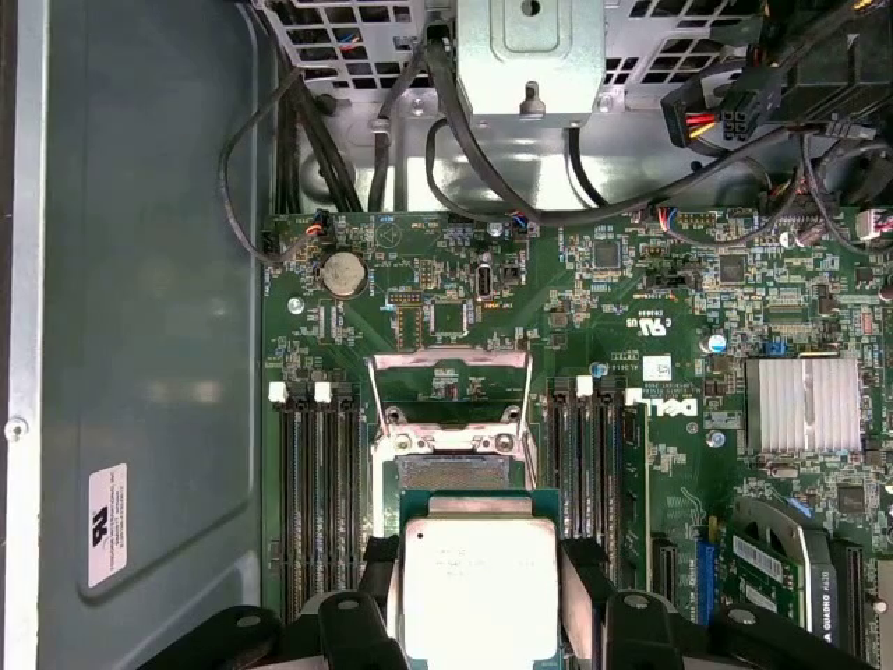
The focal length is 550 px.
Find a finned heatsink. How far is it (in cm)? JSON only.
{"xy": [800, 406], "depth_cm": 24.2}
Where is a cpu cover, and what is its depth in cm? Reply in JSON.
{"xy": [449, 438], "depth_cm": 25.0}
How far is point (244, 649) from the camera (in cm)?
9.3
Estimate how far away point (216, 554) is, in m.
0.217
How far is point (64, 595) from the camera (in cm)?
13.4
